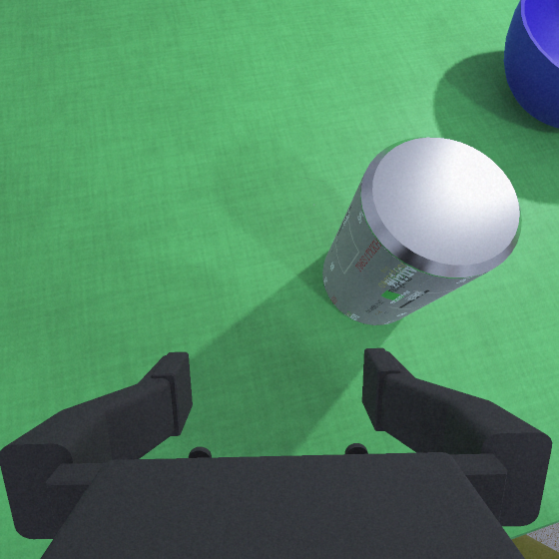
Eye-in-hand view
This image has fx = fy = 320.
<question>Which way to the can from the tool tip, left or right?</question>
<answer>Right for the can.</answer>
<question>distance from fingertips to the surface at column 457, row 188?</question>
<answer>I'd put it at 4.5 inches.</answer>
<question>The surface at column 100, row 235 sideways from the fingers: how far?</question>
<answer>From here, 5.3 inches left.</answer>
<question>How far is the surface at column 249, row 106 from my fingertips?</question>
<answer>Around 10.4 inches, I'd say.</answer>
